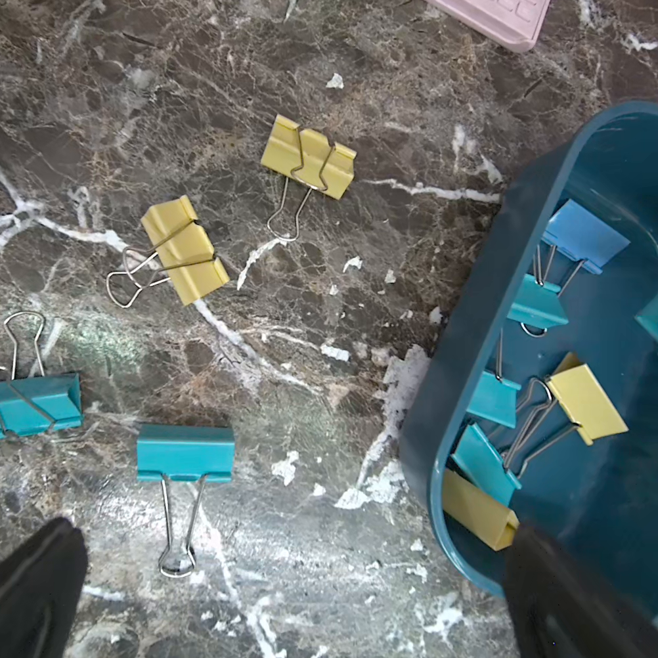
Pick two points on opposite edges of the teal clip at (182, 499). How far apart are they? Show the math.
True span ≈ 8.3 cm
Endpoints: (178, 577), (186, 427)
Apparent span = √((186 − 178)² + (577 − 427)²) = 150 px
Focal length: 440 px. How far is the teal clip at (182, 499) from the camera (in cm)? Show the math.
Depth = focal length × true span / apparent span = 440 × 8.3 / 150 = 24.3 cm
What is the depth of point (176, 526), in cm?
24.7
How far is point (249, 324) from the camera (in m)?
0.253
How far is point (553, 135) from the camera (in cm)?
28.7
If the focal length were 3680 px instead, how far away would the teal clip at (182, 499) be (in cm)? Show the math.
Depth = focal length × true span / apparent span = 3680 × 8.3 / 150 = 203.6 cm
